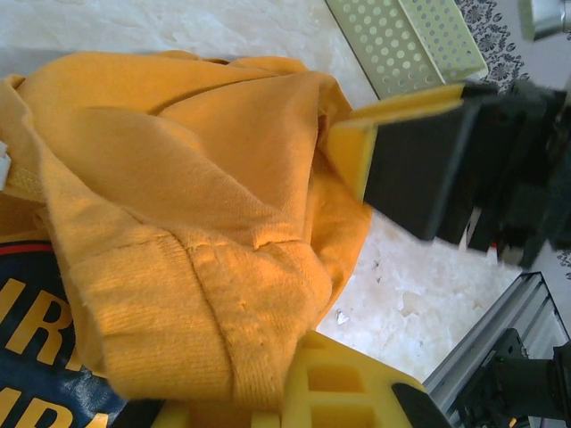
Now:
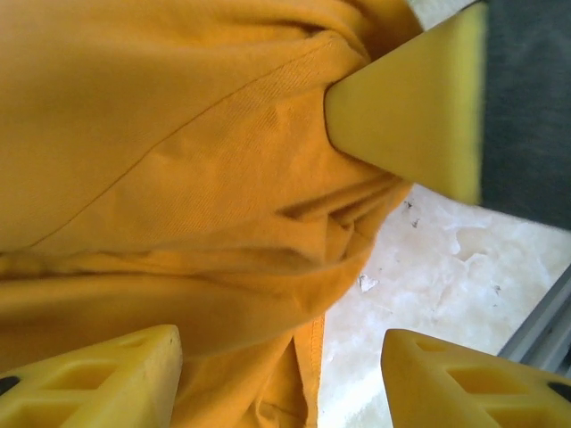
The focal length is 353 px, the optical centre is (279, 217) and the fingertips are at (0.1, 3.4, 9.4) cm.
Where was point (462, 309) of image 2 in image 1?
[398, 354]
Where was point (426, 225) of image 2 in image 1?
[385, 282]
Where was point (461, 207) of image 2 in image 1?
[408, 275]
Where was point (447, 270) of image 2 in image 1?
[393, 321]
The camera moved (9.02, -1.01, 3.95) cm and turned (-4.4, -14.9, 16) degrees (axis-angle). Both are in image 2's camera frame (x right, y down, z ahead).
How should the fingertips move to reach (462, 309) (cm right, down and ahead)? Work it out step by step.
Same point in image 1: (398, 354)
Lens distortion: small
Without the rotation = (398, 354) rotated by (4.4, 14.9, -16) degrees = (543, 286)
Parallax in x = 543 − 462 = 81 px
Pixels from centre = 543 − 279 = 264 px
Depth = (focal length × move right − pixels from centre × move ahead) / parallax = (353 × 9.02 − 264 × 3.95) / 81 = (3184.06 − 1042.8) / 81 = 2141.26 / 81 = 26.4 cm
Right of the camera ≈ 13.9 cm
Down from the camera ≈ 7.0 cm
From the fingertips = (right, down, depth) − fingertips = (13.9, 7.0, 26.4) − (0.1, 3.4, 9.4) = (13.8, 3.6, 17.0) cm
If I closed now, would that point be between the fingertips? no
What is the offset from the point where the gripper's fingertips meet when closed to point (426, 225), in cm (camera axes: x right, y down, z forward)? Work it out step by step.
Same point in image 1: (385, 282)
Lens distortion: small
Without the rotation = (385, 282) rotated by (4.4, 14.9, -16) degrees = (506, 212)
Parallax in x = 506 − 426 = 80 px
Pixels from centre = 506 − 279 = 227 px
Depth = (focal length × move right − pixels from centre × move ahead) / parallax = (353 × 9.02 − 227 × 3.95) / 80 = (3184.06 − 896.65) / 80 = 2287.41 / 80 = 28.6 cm
Right of the camera = (x − centre x) × depth / focal length = (426 − 279) × 28.6 / 353 = 11.9 cm
Down from the camera = (y − centre y) × depth / focal length = (225 − 217) × 28.6 / 353 = 0.6 cm
From the fingertips = (right, down, depth) − fingertips = (11.9, 0.6, 28.6) − (0.1, 3.4, 9.4) = (11.8, -2.8, 19.2) cm
If I closed now, would that point be between the fingertips? no
